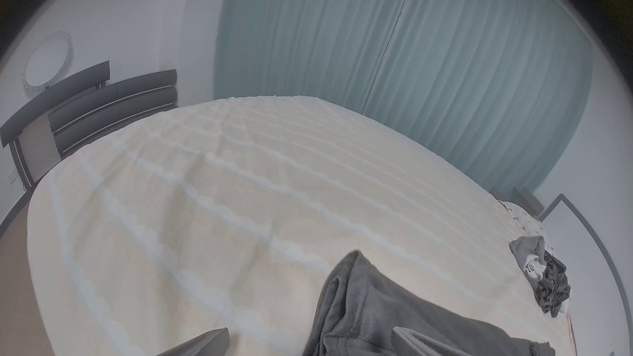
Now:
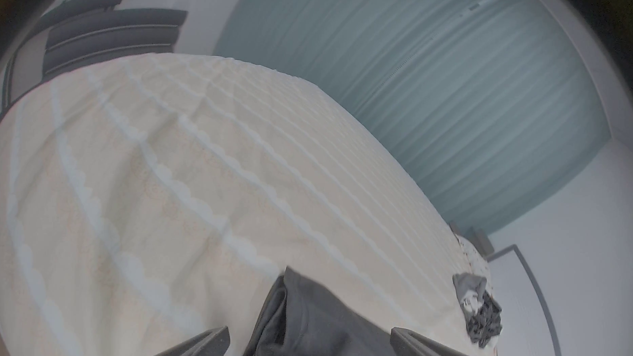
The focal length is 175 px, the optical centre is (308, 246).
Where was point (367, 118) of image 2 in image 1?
[375, 112]
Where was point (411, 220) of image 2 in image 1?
[449, 196]
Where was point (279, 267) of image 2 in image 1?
[328, 260]
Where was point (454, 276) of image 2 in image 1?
[510, 243]
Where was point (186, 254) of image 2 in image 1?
[239, 263]
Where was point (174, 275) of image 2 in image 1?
[231, 282]
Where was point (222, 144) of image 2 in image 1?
[250, 168]
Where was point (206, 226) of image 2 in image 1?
[253, 236]
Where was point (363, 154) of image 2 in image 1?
[382, 145]
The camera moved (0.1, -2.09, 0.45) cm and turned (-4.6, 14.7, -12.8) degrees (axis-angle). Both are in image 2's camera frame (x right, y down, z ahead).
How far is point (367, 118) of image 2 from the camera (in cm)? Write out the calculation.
Same point in image 1: (375, 112)
Lens distortion: too large to triangulate
Depth ≈ 119.1 cm
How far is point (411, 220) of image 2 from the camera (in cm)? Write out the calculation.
Same point in image 1: (449, 196)
Lens distortion: too large to triangulate
Depth ≈ 51.4 cm
